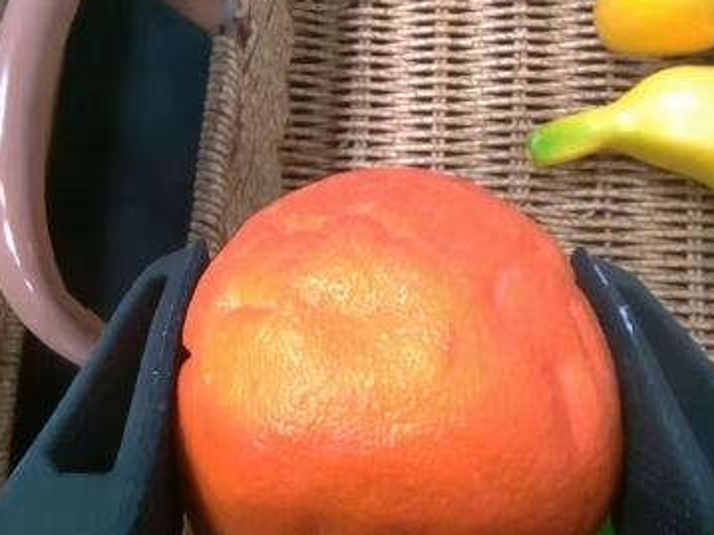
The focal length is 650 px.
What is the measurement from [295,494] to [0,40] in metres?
0.105

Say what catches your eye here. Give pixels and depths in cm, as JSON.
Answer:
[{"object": "orange", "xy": [392, 406], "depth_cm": 7.4}]

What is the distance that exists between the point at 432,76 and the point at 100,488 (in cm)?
20.9

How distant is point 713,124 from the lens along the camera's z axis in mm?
202

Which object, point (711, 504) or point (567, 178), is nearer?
point (711, 504)

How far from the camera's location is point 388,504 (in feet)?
0.244

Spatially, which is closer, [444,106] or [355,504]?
[355,504]

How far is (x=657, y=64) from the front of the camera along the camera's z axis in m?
0.237

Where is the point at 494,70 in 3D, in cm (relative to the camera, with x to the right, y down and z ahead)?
(5.1, -7.3, 24.5)

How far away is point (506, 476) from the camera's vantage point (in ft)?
0.249

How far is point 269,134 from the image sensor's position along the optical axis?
227 mm

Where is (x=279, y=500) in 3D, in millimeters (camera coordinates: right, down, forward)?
(-9, 28, 76)

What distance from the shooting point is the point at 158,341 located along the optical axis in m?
0.094

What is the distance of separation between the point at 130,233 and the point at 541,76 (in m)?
0.166

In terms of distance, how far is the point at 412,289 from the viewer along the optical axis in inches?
3.25

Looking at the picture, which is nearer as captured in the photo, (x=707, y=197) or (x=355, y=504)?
(x=355, y=504)

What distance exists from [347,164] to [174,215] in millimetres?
69

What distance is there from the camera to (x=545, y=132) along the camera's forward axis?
0.217 metres
